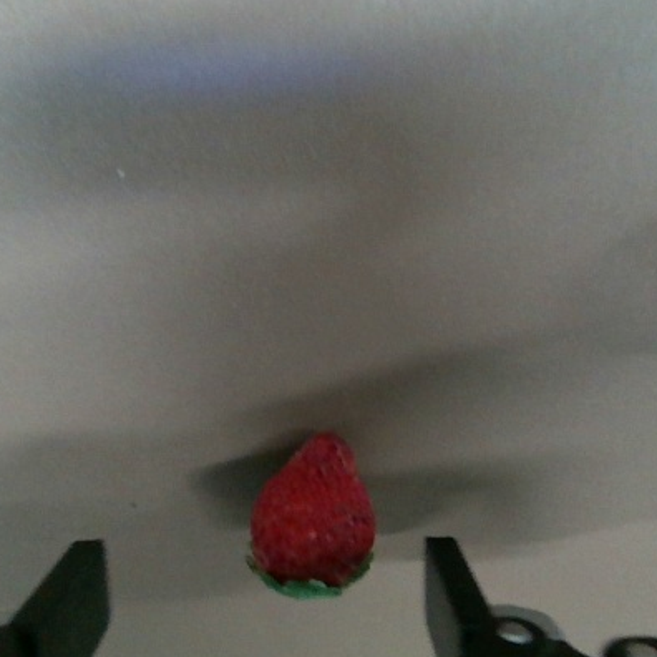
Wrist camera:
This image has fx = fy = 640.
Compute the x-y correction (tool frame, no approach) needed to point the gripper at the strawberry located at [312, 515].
Approximately 11 mm right and 24 mm up.
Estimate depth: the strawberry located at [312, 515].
Maybe 144 mm.
